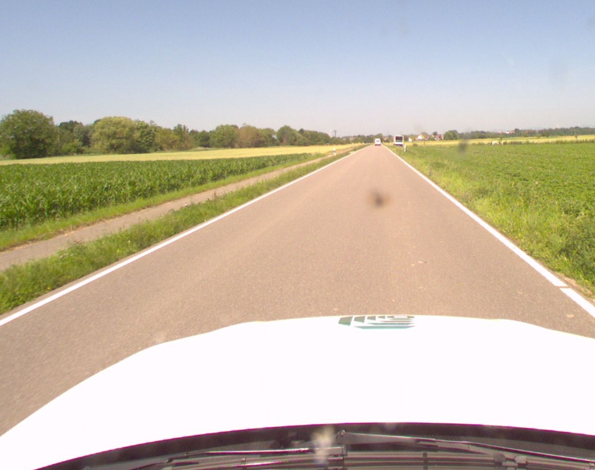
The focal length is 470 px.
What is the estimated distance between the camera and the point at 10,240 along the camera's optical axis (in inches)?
462

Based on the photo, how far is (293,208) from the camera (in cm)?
1162

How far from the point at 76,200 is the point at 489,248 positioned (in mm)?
12943

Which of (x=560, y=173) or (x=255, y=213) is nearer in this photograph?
(x=255, y=213)

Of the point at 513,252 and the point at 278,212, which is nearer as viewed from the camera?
the point at 513,252

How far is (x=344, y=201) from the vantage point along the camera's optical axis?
11.9m

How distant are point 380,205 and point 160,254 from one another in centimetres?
517

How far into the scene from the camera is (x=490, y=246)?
649 centimetres

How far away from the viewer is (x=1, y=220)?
41.7 feet

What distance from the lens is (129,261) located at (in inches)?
295

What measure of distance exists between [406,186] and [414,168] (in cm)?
965

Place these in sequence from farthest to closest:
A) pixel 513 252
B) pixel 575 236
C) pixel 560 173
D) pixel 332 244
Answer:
pixel 560 173, pixel 332 244, pixel 513 252, pixel 575 236

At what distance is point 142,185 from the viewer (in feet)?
63.5

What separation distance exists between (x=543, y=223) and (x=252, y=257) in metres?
4.41

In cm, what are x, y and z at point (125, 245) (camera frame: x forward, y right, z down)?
(839, -274, 10)

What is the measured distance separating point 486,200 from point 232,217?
18.6 feet

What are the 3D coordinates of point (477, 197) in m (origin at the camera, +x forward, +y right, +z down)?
(10.79, 4.33, -0.83)

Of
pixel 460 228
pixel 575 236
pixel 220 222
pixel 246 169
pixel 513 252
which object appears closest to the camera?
pixel 575 236

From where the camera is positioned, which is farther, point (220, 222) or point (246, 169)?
point (246, 169)

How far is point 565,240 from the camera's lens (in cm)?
549

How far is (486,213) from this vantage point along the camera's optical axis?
9.09m

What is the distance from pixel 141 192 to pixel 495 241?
1531cm

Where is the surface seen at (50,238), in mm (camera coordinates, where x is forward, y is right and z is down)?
(12163, -5607, -33)
